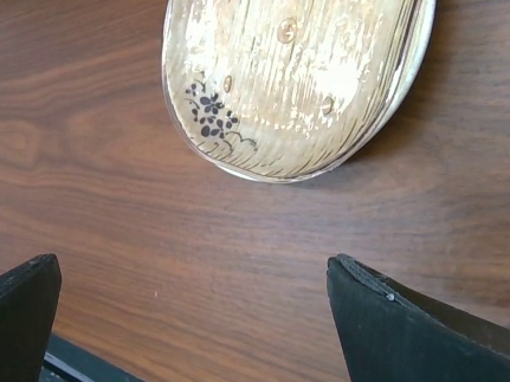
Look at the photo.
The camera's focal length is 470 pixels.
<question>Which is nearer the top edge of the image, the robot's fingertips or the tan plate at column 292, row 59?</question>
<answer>the tan plate at column 292, row 59</answer>
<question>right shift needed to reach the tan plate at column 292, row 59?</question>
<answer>yes</answer>
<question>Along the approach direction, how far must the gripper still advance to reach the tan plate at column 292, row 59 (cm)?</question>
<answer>12.3</answer>
